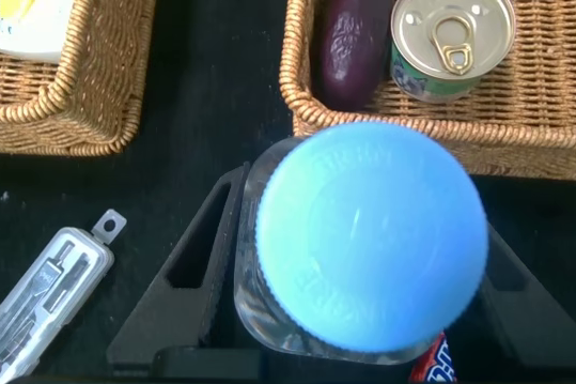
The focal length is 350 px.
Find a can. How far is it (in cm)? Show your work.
Pixel: (452, 33)
Edge pixels: (392, 51), (509, 51)
Size in the image = 509 - 392 = 117 px
True size ≈ 6.3 cm
Distance = focal length × true size / size in the image = 350 × 6.3 / 117 = 18.8 cm
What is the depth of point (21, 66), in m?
0.239
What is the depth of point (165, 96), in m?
0.236
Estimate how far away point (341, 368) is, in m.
0.201
